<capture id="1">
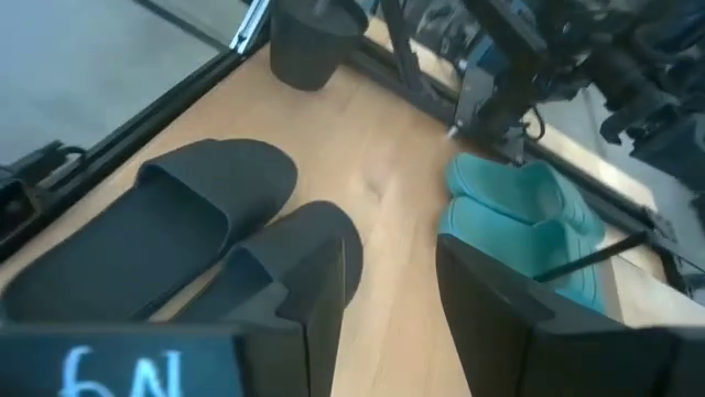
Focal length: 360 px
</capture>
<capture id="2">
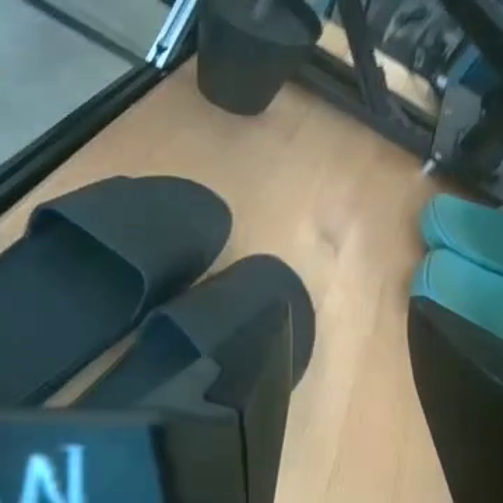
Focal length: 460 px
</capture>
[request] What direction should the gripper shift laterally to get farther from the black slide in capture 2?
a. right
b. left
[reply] a.
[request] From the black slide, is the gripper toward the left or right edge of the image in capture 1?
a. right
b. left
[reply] a.
